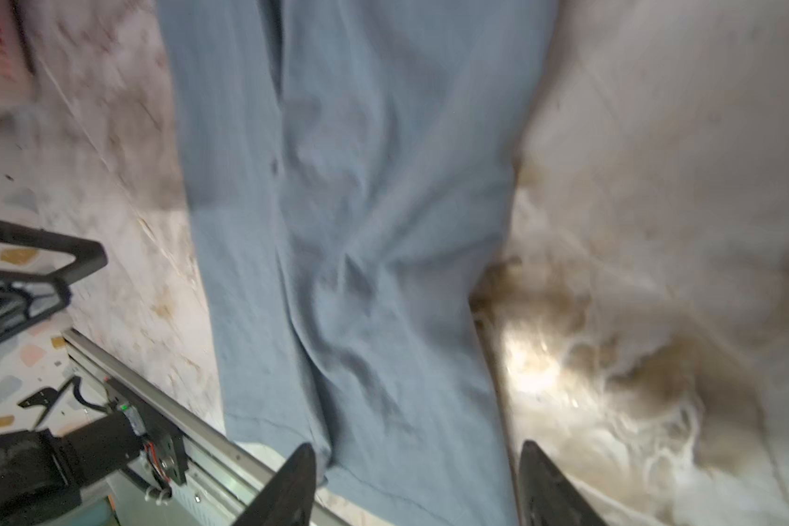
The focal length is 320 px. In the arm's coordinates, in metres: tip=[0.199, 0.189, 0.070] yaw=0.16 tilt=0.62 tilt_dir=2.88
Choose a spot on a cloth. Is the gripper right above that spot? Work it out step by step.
Cloth: pixel (354, 108)
Spot straight below the gripper: (474, 385)
Offset right in the picture ~ -0.059 m
Offset up in the picture ~ 0.107 m
Picture right, in the arm's axes = (cos(yaw), sin(yaw)) = (cos(0.16), sin(0.16)) = (0.987, 0.159)
Picture up, in the arm's axes = (-sin(yaw), cos(yaw)) = (-0.159, 0.987)
Move = offset right * picture right + offset up * picture up = -0.059 * (0.987, 0.159) + 0.107 * (-0.159, 0.987) = (-0.075, 0.096) m
Target = tip + move = (0.199, 0.189) + (-0.075, 0.096) = (0.124, 0.285) m
Length of the move = sqrt((-0.075)**2 + 0.096**2) = 0.122 m
Lined up (within 0.02 m)? 0.122 >= 0.02, so no
